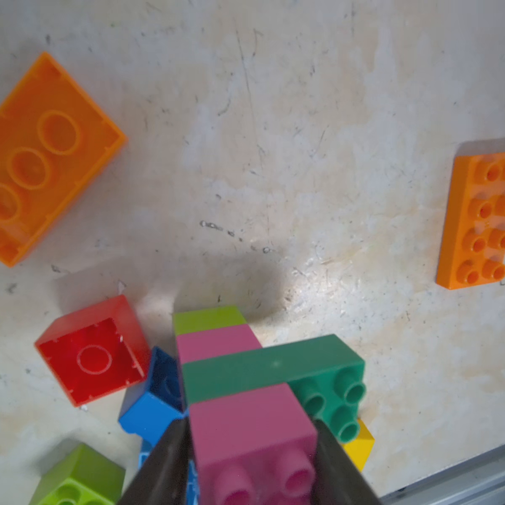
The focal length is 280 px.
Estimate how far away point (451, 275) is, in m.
0.144
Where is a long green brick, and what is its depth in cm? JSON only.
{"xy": [216, 318], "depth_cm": 12.7}
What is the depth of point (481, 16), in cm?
11.7
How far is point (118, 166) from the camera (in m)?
0.111
